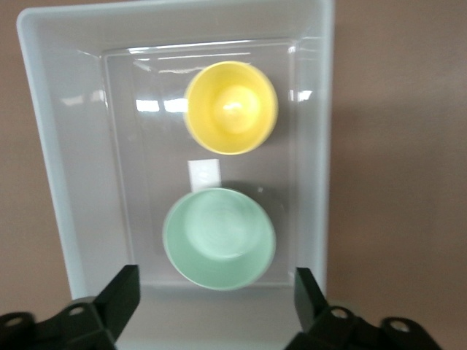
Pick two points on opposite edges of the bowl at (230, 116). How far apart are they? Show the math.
Physical size ≈ 7.6 cm
Edges: (187, 107), (276, 107)
Size in the image = 276 - 187 = 89 px
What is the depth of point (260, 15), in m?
0.24
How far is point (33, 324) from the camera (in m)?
0.10
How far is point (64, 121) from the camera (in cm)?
26.3
